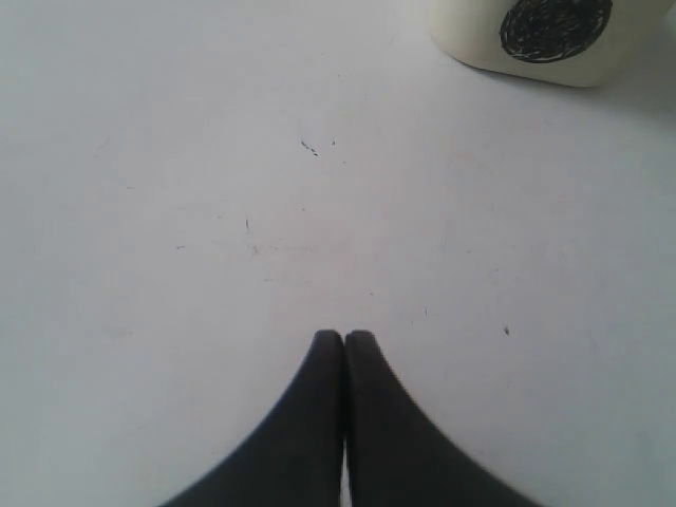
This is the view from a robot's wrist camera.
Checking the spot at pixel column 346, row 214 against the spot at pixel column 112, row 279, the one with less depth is the spot at pixel column 112, row 279.
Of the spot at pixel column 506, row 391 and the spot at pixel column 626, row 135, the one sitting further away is the spot at pixel column 626, row 135.
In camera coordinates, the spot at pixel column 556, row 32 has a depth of 40.2 centimeters.
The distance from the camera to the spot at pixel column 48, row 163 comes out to 29.6 centimeters.
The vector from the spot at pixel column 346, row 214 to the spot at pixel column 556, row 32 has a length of 23.2 centimeters.
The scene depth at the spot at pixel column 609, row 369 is 28.1 centimeters.
